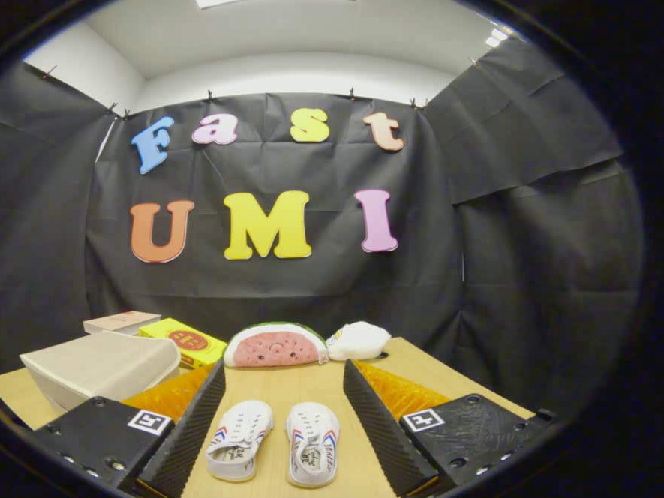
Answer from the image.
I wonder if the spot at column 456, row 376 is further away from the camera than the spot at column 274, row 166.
No

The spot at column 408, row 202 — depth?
109.4 centimeters

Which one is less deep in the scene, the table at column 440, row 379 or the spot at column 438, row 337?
The table at column 440, row 379

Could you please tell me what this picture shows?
It shows a fisheye view from a gripper facing a pair of white shoes and several other items on a wooden table, with colourful letters on a black backdrop behind.

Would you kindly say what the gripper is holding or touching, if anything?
The gripper does not appear to be holding anything.

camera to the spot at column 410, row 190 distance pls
110.0 centimeters

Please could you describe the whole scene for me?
A light wooden table holds a pair of white shoes, a watermelon-slice plush with a face, a white object beside it, and some box-like items on the left, one of them yellow. Black cloth hangs around the table, with large colourful letters spelling "Fast UMI" on it. The two jaws of a black gripper with orange parts reach in from the bottom of the view.

